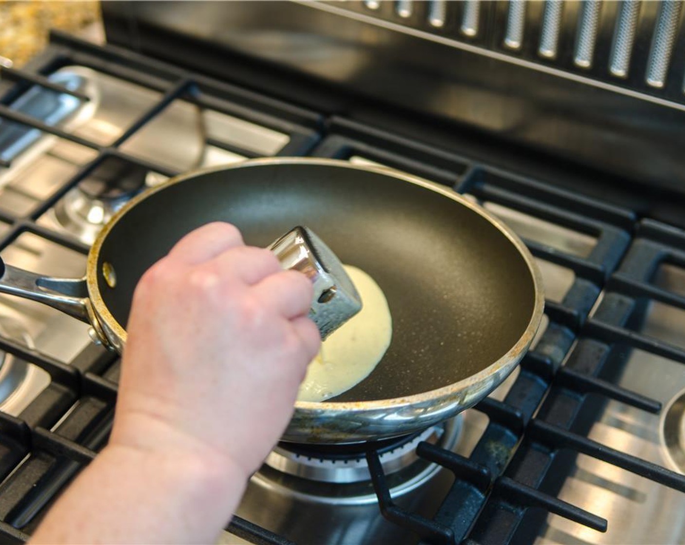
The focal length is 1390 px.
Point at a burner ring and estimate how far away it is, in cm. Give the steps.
Location: (358, 461)
Edges: (266, 464), (458, 436)
Apparent size = √((458 - 266)² + (464 - 436)²) = 194 px
Real size ≈ 11.1 cm
Distance = focal length · real size / apparent size = 1390 · 11.1 / 194 = 79.5 cm
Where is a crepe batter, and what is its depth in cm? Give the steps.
Location: (351, 344)
Edges: (319, 400), (382, 291)
Apparent size = √((382 - 319)² + (400 - 291)²) = 126 px
Real size ≈ 7.5 cm
Distance = focal length · real size / apparent size = 1390 · 7.5 / 126 = 82.7 cm
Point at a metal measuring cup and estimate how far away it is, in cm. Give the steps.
Location: (322, 278)
Edges: (290, 231), (345, 321)
Apparent size = √((345 - 290)² + (321 - 231)²) = 105 px
Real size ≈ 5.8 cm
Distance = focal length · real size / apparent size = 1390 · 5.8 / 105 = 76.8 cm
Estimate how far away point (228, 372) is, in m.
0.642
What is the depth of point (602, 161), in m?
0.972
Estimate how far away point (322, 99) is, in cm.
108.1
